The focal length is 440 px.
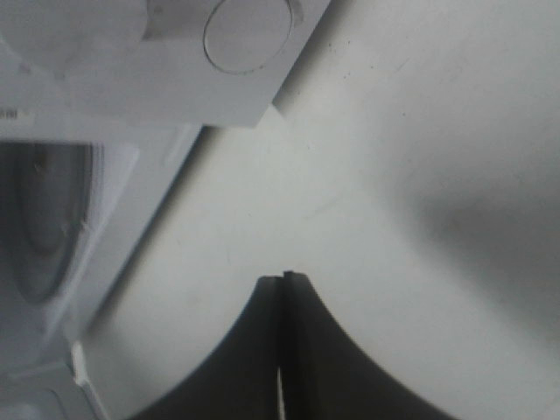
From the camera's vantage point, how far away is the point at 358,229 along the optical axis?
0.184 meters

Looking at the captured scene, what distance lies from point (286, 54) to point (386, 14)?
1.61 inches

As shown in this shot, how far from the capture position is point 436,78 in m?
0.154

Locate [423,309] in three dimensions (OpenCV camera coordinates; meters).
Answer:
(0.053, 0.043, 0.162)

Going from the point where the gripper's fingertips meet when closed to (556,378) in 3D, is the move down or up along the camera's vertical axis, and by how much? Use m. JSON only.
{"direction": "down", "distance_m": 0.023}

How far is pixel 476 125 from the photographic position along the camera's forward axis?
5.66 inches

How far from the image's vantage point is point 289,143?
0.214 metres

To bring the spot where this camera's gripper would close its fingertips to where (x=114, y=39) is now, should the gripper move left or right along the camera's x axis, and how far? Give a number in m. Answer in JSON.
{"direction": "left", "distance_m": 0.044}

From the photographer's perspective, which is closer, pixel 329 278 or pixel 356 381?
pixel 356 381

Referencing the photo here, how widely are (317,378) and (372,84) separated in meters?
0.132

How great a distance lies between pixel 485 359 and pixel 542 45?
99 mm

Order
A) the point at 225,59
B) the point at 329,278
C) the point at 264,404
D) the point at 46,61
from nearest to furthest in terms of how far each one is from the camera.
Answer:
the point at 264,404, the point at 46,61, the point at 225,59, the point at 329,278

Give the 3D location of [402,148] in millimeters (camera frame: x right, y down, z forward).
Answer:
(46, -17, 166)

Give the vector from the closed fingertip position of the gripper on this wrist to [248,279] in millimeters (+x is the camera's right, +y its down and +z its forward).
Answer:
(-18, 17, 124)

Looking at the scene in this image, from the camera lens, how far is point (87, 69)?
0.120 m

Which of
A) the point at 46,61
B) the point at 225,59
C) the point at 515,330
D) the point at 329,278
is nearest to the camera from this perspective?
the point at 46,61

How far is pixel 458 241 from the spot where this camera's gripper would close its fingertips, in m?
0.069

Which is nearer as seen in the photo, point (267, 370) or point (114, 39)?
point (267, 370)

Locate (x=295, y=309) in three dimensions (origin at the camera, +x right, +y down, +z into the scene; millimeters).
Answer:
(3, 25, 95)

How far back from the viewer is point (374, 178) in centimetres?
17.7

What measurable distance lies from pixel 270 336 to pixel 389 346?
4.12 inches

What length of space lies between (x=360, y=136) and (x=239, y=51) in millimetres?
60

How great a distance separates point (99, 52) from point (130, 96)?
0.099 ft

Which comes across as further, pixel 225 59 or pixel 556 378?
pixel 225 59

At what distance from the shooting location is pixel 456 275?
151 millimetres

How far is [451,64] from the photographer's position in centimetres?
14.9

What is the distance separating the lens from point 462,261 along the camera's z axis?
0.150m
